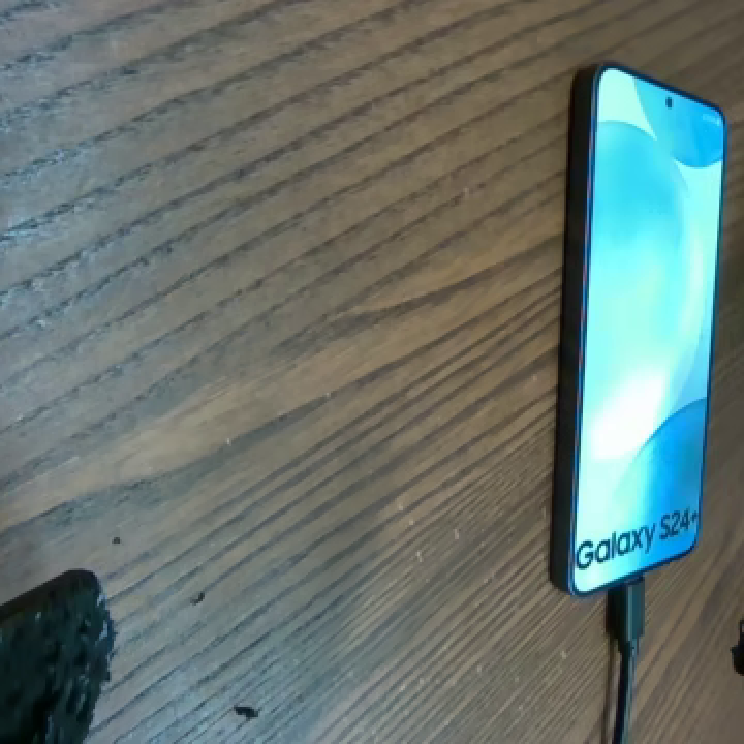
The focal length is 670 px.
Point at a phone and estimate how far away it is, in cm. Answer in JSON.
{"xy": [647, 145], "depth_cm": 20.3}
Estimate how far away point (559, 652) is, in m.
0.21
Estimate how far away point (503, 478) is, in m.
0.19
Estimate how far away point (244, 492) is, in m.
0.14
